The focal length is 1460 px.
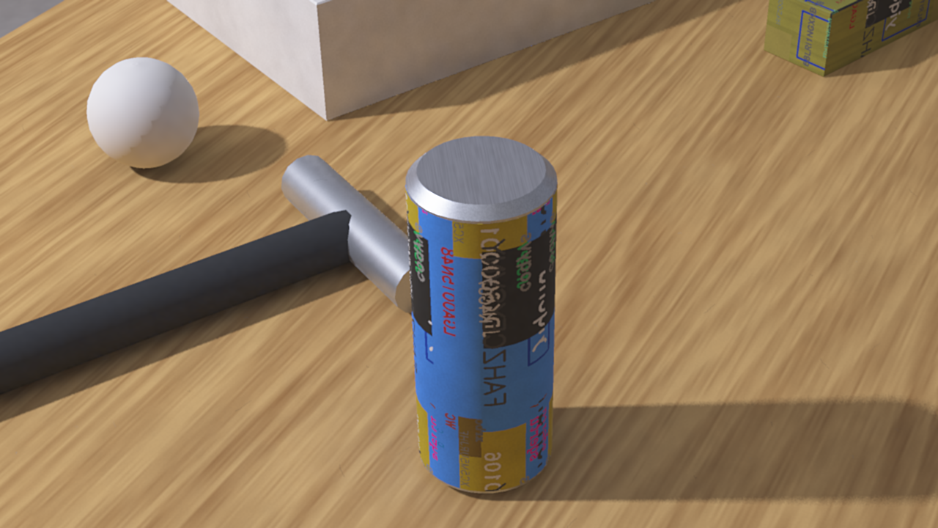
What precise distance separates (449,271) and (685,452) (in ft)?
0.47

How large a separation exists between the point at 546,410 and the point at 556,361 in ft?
0.26

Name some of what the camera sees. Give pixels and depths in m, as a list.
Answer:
- can (483, 310): 0.511 m
- ball (143, 112): 0.730 m

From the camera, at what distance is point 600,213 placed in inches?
28.57

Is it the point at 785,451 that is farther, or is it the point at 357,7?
the point at 357,7

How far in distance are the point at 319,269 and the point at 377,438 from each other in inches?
4.35

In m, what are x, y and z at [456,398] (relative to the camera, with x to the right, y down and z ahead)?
(-0.004, 0.049, 0.537)

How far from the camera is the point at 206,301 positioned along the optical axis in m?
0.65

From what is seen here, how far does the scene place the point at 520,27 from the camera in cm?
85.8

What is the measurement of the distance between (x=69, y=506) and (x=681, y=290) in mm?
285

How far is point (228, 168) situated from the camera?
76.6 cm

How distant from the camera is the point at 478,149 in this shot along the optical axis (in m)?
0.52

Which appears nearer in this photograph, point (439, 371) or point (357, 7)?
point (439, 371)

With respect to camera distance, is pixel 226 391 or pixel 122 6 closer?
pixel 226 391

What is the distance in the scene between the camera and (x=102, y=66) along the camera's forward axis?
0.86 meters

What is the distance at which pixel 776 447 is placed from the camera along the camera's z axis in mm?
586

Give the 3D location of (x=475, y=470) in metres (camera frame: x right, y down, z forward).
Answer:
(0.002, 0.078, 0.556)

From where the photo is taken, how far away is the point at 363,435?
597 mm
